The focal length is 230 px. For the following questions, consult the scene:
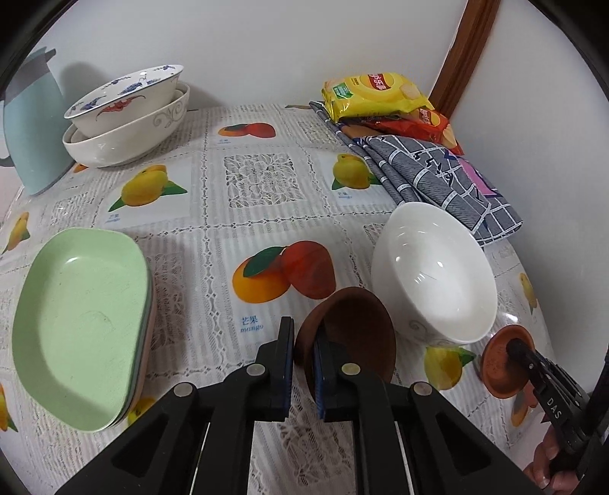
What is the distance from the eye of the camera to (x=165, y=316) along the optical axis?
5.87 inches

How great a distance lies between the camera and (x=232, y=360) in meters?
0.14

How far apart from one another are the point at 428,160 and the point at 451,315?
0.22 m

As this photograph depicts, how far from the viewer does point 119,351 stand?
117 mm

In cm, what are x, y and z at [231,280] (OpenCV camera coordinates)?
(-5.2, 1.1, 17.3)

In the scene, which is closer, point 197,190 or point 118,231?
point 118,231

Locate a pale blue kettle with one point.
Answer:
(31, 126)

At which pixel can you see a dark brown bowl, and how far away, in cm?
(354, 328), 13.8 cm

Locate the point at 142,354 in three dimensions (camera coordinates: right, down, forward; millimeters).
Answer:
(-91, 52, 106)

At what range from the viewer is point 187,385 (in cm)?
6.6

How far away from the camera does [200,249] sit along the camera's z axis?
0.18 meters

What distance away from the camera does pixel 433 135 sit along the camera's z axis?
32.7 centimetres

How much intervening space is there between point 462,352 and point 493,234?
20.2 centimetres

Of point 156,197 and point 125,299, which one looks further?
point 156,197

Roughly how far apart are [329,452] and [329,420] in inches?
3.66

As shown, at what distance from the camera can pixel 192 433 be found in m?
0.05

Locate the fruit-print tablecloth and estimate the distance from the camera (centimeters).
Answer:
[263, 183], 23.4 centimeters

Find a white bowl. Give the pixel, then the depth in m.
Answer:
(434,270), 0.199 m

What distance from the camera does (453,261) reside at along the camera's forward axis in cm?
18.5

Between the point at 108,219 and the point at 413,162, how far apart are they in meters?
0.34

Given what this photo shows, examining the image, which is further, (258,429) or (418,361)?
(418,361)
